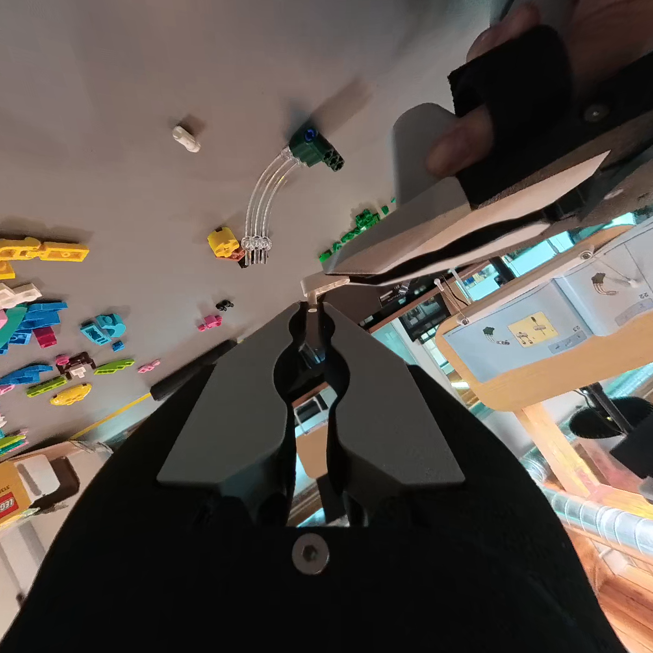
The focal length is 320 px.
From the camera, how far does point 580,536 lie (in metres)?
2.680

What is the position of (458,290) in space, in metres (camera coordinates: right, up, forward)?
(1.138, 0.317, 2.815)

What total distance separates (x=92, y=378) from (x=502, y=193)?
334mm

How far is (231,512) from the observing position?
57 mm

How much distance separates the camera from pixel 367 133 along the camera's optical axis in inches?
7.55

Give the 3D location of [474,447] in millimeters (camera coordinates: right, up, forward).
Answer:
(33, -27, 72)

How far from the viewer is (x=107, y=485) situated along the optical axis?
0.202ft

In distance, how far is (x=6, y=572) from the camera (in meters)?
3.022

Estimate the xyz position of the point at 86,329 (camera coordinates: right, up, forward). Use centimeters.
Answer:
(-15.4, -0.2, 19.7)

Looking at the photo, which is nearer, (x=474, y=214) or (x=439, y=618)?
(x=439, y=618)

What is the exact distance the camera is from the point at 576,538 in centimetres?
267.7

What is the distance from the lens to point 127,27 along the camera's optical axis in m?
0.084

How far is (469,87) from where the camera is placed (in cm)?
11.5

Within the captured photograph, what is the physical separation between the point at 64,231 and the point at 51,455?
0.434 metres

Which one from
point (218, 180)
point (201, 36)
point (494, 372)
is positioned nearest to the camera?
point (201, 36)

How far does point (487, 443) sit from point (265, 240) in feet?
0.517

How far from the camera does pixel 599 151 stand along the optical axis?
0.327 feet

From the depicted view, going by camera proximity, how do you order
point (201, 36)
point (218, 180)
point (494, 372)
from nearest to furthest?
point (201, 36)
point (218, 180)
point (494, 372)

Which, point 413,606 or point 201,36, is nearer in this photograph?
point 413,606

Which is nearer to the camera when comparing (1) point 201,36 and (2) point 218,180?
(1) point 201,36

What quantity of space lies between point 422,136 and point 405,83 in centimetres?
6.5

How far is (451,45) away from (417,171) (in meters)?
0.092

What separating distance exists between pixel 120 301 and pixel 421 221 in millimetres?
183
